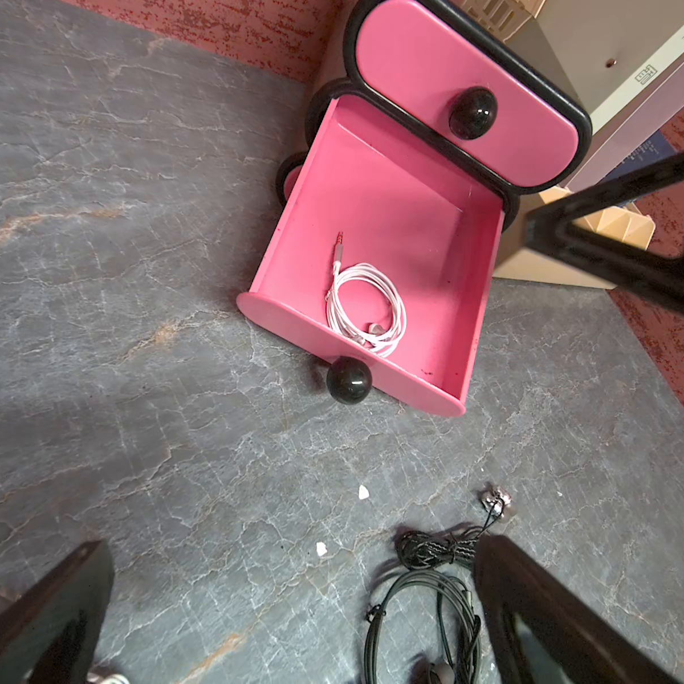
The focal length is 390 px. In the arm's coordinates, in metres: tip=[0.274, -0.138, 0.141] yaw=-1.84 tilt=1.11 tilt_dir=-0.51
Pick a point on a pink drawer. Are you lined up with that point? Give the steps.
Pink drawer: pixel (391, 195)
Going straight down, the gripper lands at: (181, 585)
Gap right in the image ≈ 0.118 m
Gap up in the image ≈ 0.266 m
Image right, in the arm's axes = (cos(yaw), sin(yaw)) = (cos(-1.84), sin(-1.84)) = (-0.266, -0.964)
Image up, in the arm's axes = (-sin(yaw), cos(yaw)) = (0.964, -0.266)
Move = gap right × image right + gap up × image up = 0.118 × (-0.266, -0.964) + 0.266 × (0.964, -0.266) = (0.225, -0.185) m
Goal = tip + move = (0.274, -0.138) + (0.225, -0.185) = (0.499, -0.323) m
Distance to move = √(0.225² + (-0.185)²) = 0.291 m
Lined up (within 0.02 m)? 0.291 ≥ 0.02, so no
